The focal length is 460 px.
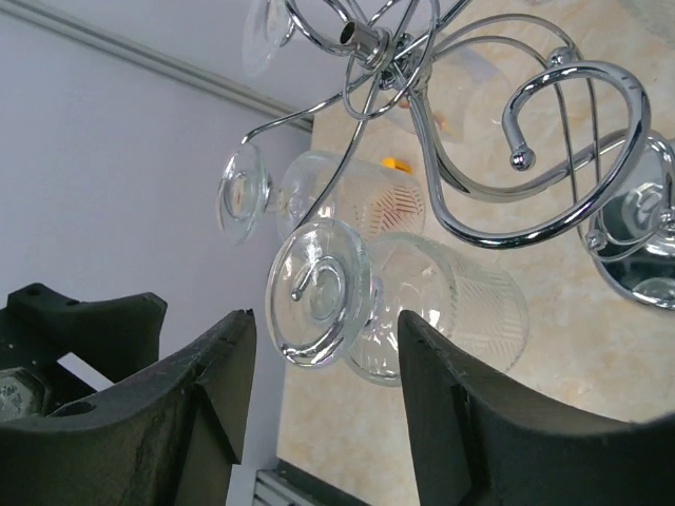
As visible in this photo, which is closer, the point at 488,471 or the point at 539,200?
the point at 488,471

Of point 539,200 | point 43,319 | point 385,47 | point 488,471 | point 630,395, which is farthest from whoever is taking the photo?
point 539,200

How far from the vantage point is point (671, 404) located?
0.349 m

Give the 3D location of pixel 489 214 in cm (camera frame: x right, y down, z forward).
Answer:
(17.8, -4.5, 53.4)

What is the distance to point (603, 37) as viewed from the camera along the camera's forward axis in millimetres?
459

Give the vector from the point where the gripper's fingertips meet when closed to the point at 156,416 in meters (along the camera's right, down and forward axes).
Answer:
(-0.023, 0.003, -0.080)

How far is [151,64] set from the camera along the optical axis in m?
0.833

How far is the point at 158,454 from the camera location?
0.222ft

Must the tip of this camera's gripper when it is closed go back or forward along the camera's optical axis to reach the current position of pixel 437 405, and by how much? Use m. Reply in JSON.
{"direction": "back", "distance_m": 0.055}

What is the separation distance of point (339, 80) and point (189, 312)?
1.704ft

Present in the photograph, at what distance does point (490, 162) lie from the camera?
54.8cm

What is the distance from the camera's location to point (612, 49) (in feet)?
1.471

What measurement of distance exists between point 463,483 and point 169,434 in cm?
4.9

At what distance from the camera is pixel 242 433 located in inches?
4.97

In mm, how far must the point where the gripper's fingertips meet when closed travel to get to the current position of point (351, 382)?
566

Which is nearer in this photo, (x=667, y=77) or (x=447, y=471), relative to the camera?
(x=447, y=471)

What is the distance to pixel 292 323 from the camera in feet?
0.578

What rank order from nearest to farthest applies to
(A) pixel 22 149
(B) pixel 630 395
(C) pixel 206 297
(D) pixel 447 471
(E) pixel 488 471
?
(E) pixel 488 471
(D) pixel 447 471
(B) pixel 630 395
(A) pixel 22 149
(C) pixel 206 297

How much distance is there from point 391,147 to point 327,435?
465mm

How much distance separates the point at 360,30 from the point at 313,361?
5.06 inches

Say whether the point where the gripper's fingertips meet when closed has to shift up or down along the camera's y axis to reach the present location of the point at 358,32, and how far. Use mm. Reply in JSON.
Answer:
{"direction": "up", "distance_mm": 108}

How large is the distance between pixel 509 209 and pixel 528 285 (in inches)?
3.57

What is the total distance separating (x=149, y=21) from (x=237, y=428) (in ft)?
2.700

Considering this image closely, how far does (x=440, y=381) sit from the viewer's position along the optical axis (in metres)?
0.092

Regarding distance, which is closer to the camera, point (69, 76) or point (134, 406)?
point (134, 406)

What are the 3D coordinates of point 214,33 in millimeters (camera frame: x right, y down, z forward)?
(-210, -375, 775)

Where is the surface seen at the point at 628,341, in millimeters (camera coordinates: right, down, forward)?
(247, 75, 384)
